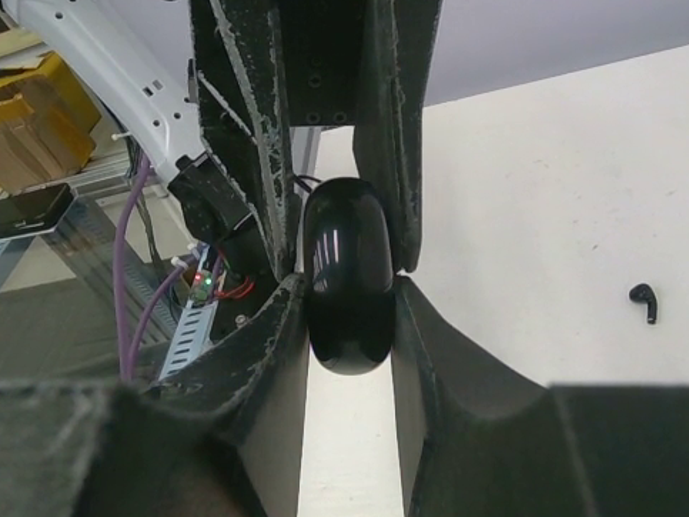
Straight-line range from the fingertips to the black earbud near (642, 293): 342 millimeters.
